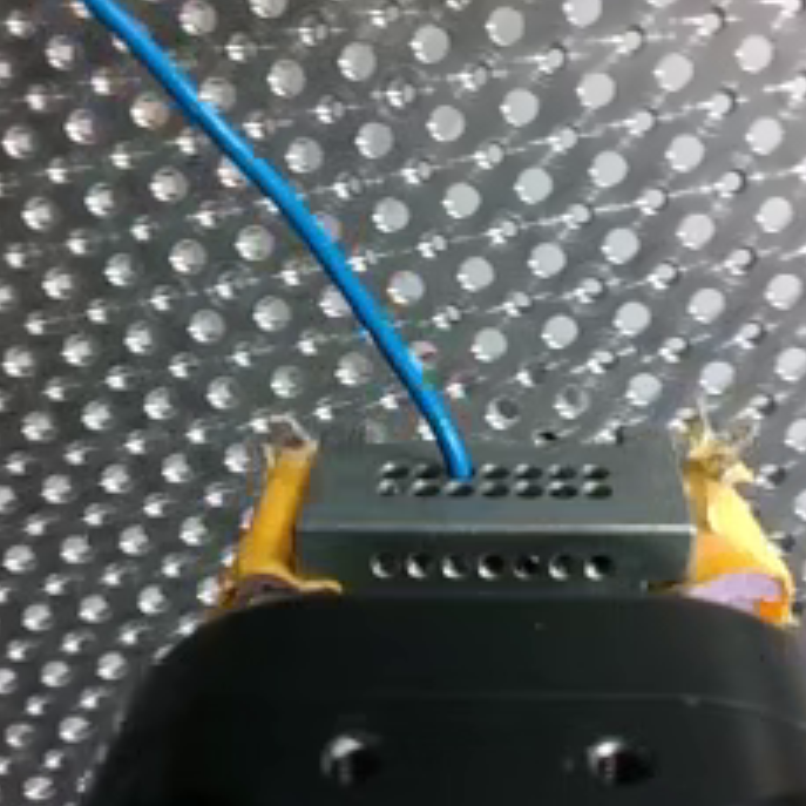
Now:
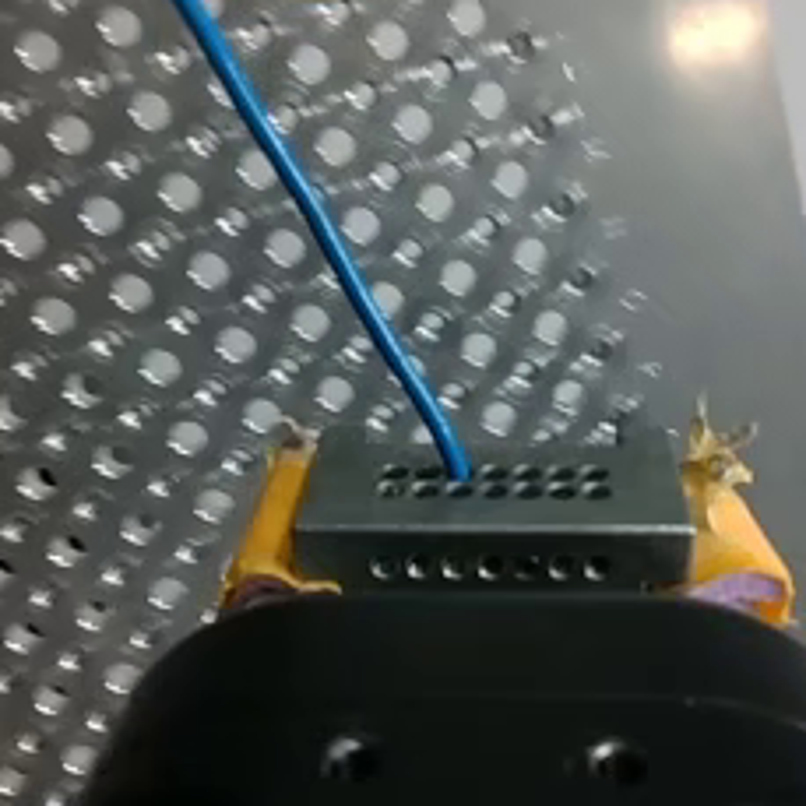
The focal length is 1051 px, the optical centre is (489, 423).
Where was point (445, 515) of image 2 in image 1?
moved
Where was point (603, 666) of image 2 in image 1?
on the gripper
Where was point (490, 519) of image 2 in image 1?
moved
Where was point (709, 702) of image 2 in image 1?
on the gripper
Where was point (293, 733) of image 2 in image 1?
on the gripper
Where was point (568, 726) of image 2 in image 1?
on the gripper
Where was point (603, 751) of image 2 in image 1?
on the gripper
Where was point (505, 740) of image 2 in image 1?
on the gripper
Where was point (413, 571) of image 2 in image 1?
moved
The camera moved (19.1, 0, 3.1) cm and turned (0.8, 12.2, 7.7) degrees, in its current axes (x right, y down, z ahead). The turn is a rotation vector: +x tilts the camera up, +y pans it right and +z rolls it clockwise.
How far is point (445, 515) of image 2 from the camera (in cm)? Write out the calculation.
Match in image 1: it moved, so can't triangulate
Depth ~ 11.7 cm
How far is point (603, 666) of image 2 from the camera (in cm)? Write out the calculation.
Match in image 1: it moves with the camera, so can't triangulate
Depth ~ 8.1 cm
